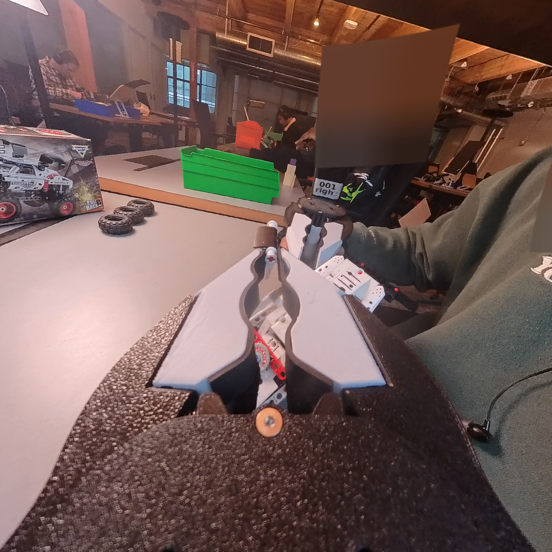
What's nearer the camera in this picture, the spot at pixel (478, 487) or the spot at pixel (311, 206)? the spot at pixel (478, 487)
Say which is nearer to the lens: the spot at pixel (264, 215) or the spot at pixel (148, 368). the spot at pixel (148, 368)
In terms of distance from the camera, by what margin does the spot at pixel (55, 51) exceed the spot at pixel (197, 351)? 104.5 inches
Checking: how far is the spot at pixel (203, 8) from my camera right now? 186.7 inches
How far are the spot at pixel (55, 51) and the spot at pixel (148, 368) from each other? 179.7 inches
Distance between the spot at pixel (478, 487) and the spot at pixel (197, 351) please 2.9 inches
